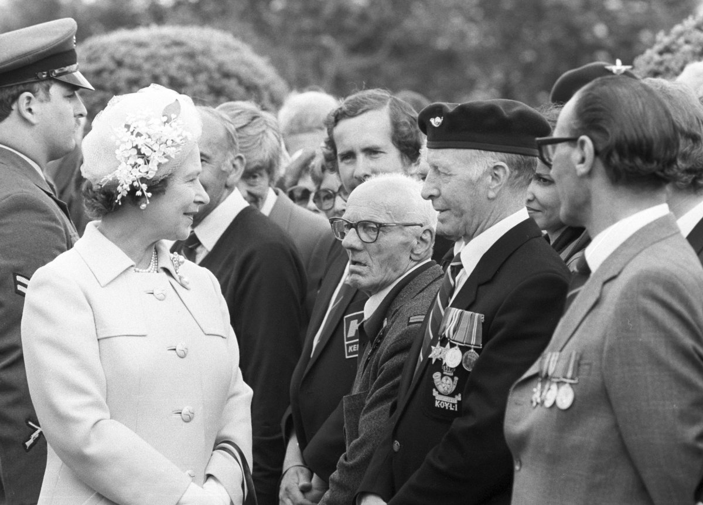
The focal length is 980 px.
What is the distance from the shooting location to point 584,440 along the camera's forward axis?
270cm

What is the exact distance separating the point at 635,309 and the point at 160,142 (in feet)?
6.03

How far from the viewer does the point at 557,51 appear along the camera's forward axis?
79.2 feet

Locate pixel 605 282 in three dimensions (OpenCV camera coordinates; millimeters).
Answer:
(719, 85, 2766)

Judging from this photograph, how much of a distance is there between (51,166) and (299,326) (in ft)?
10.7

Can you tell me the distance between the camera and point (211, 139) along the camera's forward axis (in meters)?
5.50

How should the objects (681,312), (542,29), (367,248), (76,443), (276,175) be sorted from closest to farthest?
(681,312) < (76,443) < (367,248) < (276,175) < (542,29)

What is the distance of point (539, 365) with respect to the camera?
291 centimetres

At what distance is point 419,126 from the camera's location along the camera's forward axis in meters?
4.00

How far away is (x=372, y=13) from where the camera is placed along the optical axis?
23891 mm

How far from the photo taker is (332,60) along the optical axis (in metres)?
23.1

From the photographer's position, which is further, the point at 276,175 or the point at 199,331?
the point at 276,175

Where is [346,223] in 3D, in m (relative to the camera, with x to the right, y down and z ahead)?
(-0.02, -0.13, 4.37)

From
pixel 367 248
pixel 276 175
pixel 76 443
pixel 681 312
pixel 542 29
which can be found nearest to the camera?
pixel 681 312

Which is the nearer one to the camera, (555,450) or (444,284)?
(555,450)

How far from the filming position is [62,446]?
334cm

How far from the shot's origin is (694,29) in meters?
7.11

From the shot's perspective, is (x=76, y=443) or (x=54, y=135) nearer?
(x=76, y=443)

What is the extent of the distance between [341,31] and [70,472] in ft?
70.4

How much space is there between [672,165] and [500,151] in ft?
3.21

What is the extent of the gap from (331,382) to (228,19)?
19487mm

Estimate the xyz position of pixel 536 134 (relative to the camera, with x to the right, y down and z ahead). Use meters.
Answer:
(0.70, -0.45, 3.69)

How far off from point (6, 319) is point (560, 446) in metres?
2.47
